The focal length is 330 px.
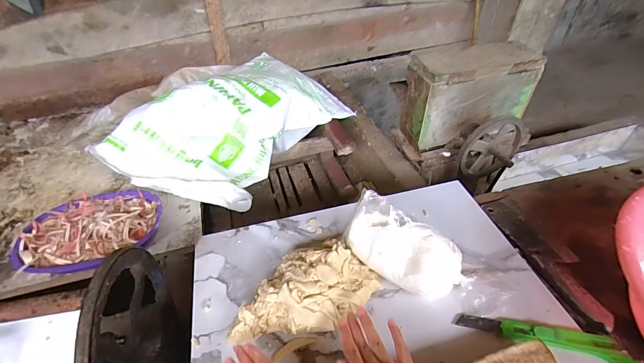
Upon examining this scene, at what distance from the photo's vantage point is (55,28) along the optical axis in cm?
112.8

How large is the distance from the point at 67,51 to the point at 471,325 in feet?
4.86

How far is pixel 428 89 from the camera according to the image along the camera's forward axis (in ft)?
2.84

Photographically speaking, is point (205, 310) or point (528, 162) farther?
point (528, 162)

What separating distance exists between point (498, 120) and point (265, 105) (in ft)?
2.04

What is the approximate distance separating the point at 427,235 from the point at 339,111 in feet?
2.35

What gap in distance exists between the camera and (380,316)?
46.0 cm

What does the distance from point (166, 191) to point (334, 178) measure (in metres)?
0.53

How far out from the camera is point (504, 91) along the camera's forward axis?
92.9 centimetres

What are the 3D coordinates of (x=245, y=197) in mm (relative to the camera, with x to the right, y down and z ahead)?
(-198, 41, 871)

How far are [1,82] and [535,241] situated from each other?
5.393ft

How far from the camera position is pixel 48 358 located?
423 mm

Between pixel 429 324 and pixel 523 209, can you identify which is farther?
pixel 523 209

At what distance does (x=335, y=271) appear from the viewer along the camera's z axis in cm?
46.3

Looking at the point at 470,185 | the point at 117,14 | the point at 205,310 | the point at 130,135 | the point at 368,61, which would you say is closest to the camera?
the point at 205,310

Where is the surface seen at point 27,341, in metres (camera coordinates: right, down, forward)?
(-0.370, 0.201, 0.421)

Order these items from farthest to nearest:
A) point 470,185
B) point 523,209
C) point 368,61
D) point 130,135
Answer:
point 368,61, point 470,185, point 130,135, point 523,209

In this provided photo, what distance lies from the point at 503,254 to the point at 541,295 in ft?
0.24

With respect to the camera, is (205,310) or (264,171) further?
(264,171)

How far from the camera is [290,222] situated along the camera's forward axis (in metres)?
0.59

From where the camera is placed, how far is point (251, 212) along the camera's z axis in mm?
1111

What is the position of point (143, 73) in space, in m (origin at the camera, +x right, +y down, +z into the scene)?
(-0.690, -0.416, 1.293)

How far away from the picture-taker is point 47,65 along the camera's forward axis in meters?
1.16
